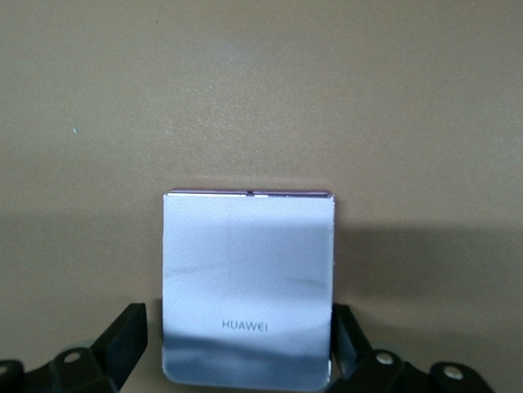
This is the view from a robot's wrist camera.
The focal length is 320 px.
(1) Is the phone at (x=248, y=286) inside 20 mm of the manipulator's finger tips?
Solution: No
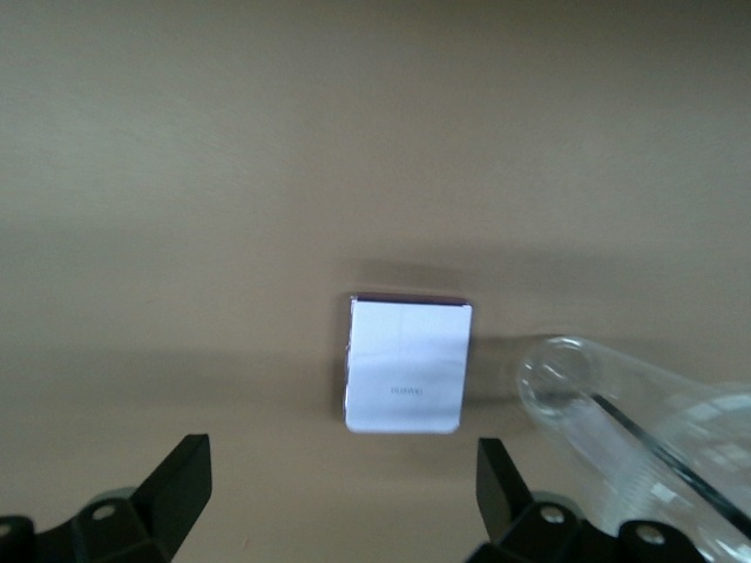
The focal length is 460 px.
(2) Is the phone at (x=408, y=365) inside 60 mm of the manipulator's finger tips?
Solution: No
